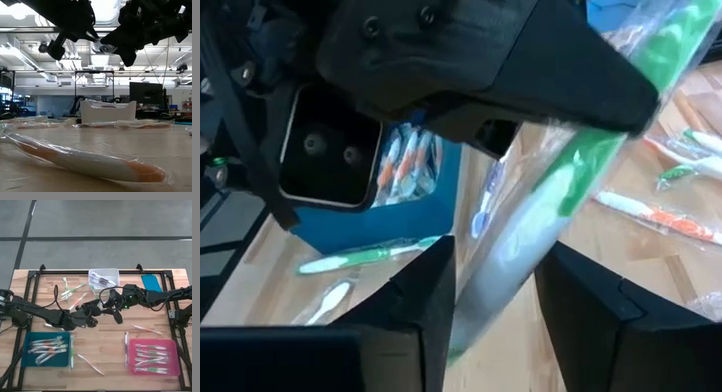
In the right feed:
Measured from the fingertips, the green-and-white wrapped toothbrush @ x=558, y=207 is one inch away.
